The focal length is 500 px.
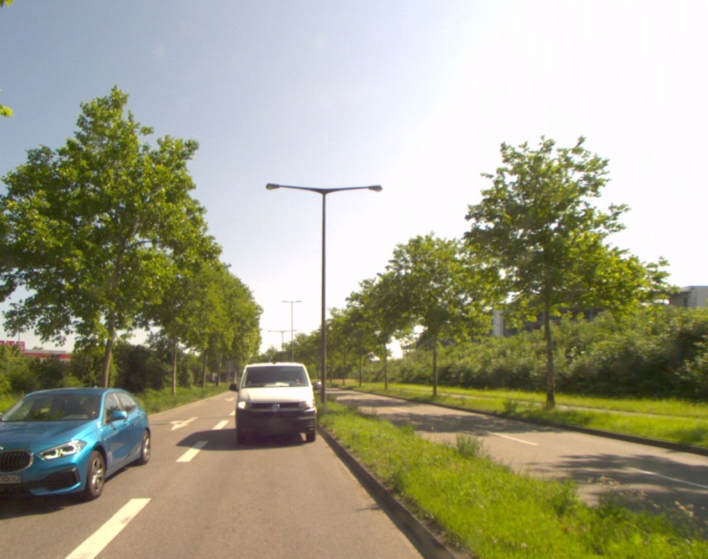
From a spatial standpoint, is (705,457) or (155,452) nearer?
(155,452)

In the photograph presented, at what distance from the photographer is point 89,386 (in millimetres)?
34699

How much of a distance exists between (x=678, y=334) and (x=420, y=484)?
1284 inches

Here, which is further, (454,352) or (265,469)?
(454,352)

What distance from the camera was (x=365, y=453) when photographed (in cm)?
882

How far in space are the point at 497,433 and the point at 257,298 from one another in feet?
169

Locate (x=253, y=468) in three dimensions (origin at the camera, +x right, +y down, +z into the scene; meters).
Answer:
(-1.81, 3.37, 8.51)

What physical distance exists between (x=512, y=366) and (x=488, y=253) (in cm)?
2712

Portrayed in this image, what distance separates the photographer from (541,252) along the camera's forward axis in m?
20.7

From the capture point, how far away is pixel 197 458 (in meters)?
9.54

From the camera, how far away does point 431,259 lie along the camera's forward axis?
34.8 metres

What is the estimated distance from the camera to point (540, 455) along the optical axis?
11024 millimetres

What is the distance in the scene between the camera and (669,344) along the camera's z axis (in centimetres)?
3300

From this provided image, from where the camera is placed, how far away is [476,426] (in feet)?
58.3

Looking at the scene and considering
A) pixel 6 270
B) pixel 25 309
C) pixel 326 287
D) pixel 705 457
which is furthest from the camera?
pixel 326 287

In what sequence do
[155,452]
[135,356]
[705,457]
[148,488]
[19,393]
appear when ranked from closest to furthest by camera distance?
[148,488] < [155,452] < [705,457] < [19,393] < [135,356]

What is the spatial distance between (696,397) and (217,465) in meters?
28.5

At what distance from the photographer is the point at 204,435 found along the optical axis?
1355 centimetres

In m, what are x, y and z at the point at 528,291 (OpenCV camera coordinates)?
(6.90, 0.65, 22.31)

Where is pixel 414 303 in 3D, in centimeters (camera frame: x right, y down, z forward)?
(369, 173, 3430)

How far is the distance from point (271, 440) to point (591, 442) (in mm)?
8683

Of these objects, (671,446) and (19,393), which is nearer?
(671,446)

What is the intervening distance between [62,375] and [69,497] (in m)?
29.2
